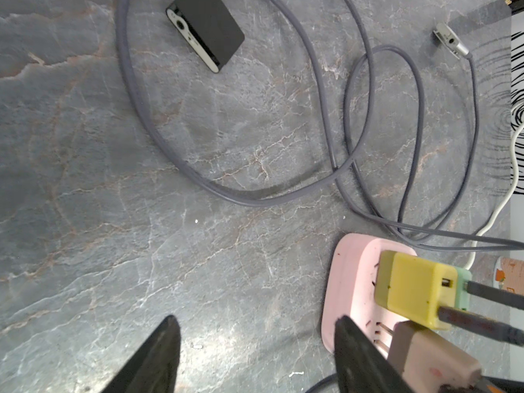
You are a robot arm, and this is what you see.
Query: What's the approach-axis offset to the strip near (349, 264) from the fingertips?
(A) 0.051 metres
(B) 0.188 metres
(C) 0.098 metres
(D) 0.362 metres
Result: (C) 0.098 metres
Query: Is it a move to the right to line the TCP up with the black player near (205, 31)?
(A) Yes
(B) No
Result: (B) No
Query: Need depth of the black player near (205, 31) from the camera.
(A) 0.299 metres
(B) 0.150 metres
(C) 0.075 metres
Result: (B) 0.150 metres
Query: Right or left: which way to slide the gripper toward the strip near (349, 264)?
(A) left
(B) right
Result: (B) right
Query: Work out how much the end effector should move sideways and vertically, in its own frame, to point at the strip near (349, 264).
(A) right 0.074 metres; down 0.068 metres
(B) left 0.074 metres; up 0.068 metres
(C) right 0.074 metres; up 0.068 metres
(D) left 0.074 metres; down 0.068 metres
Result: (A) right 0.074 metres; down 0.068 metres
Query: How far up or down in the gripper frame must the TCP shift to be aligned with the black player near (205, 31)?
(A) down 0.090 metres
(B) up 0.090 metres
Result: (B) up 0.090 metres
